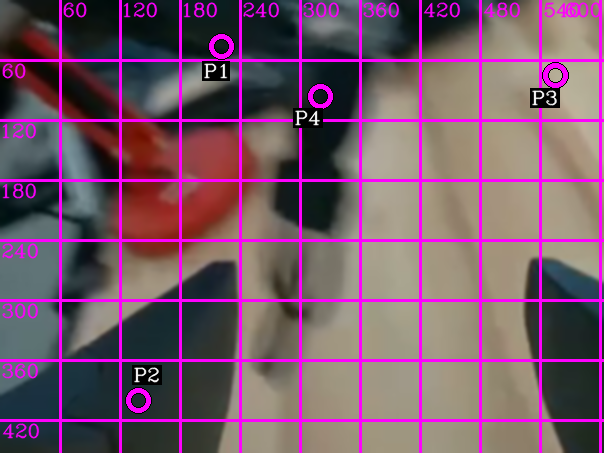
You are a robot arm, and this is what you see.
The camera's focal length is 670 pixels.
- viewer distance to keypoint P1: 18 centimetres
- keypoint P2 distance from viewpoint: 6 centimetres
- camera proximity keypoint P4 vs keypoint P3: Keypoint P4
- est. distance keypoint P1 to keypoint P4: 3 centimetres
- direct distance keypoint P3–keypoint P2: 51 centimetres
